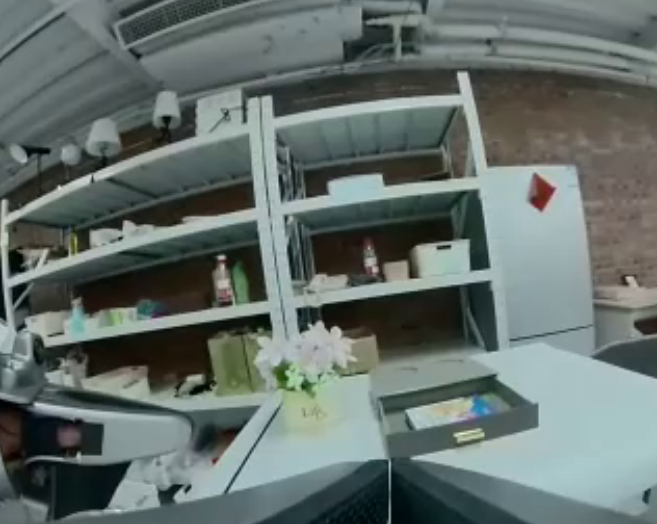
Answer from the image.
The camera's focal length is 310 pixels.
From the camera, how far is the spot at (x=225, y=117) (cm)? 155.1 cm or so.
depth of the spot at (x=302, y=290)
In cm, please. Roughly 142.8 cm from the viewpoint.
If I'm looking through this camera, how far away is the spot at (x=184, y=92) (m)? Approximately 2.096 m.
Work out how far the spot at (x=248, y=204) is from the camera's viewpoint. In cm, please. It's 208.3 cm away.
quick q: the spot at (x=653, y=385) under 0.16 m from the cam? no
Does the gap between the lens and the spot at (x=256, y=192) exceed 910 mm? yes
